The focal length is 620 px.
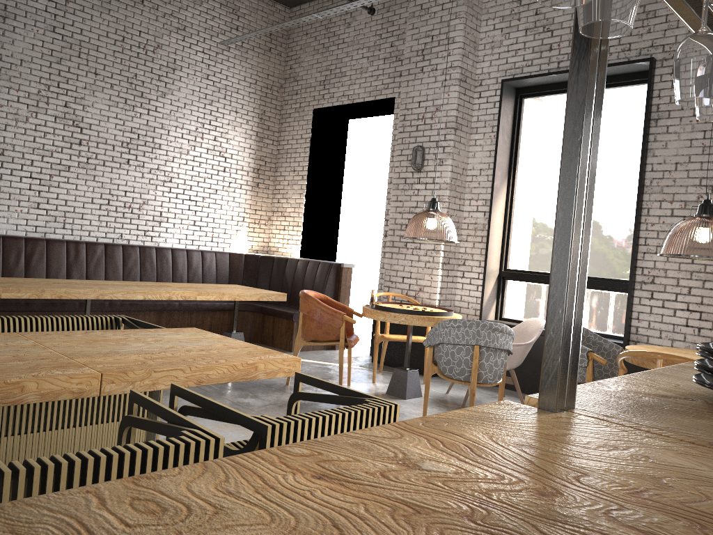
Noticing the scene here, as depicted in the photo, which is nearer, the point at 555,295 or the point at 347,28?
the point at 555,295

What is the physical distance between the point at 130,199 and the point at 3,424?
5166mm

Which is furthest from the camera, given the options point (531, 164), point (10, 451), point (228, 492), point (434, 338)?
point (531, 164)

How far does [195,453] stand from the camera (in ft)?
5.87

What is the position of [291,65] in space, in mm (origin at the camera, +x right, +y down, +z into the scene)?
(-1002, -2910, 9506)

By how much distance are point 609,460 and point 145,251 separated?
7.44 meters

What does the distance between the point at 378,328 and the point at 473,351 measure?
6.50 ft

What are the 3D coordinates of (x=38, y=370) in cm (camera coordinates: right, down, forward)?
(-119, 43, 230)

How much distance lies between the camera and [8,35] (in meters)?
6.85

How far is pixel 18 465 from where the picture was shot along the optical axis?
4.84ft

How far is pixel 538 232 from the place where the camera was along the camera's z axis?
22.3 ft

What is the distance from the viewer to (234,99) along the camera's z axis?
9002 mm

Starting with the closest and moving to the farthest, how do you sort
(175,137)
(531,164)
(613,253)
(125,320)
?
(125,320), (613,253), (531,164), (175,137)

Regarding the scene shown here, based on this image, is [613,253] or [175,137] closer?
[613,253]

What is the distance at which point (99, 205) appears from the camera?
25.3ft

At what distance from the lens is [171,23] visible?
823cm

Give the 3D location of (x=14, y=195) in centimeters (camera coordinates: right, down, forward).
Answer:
(-388, -67, 701)

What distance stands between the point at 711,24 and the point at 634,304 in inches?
183

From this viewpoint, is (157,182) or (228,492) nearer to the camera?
(228,492)

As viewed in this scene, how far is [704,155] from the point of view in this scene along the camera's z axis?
5.40m

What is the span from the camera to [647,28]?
5811mm

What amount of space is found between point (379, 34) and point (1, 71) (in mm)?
4559

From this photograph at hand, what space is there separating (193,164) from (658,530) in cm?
850
